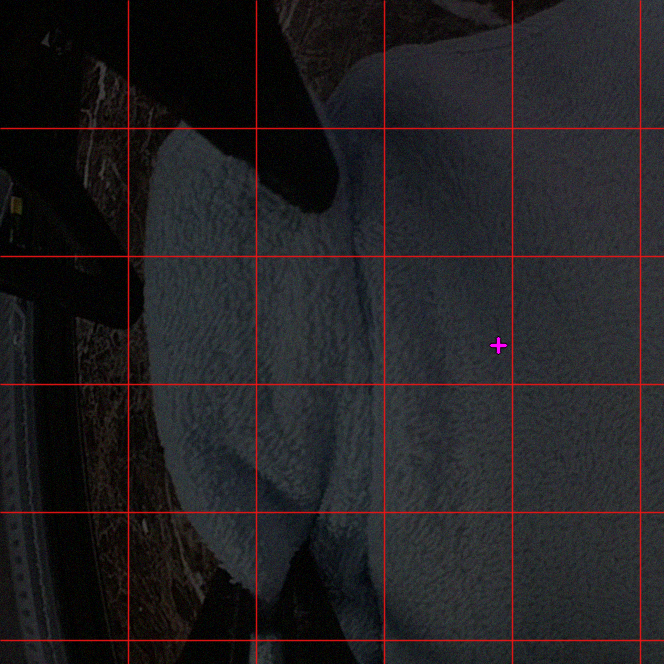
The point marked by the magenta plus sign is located 6.7 cm from the end effector's fingertips.
